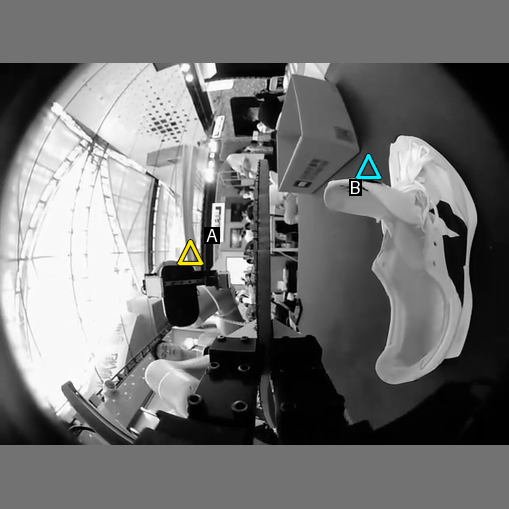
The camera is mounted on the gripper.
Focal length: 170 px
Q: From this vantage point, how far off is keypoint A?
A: 6.1 meters
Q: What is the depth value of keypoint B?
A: 0.3 meters
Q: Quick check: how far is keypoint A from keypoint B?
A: 6.6 meters
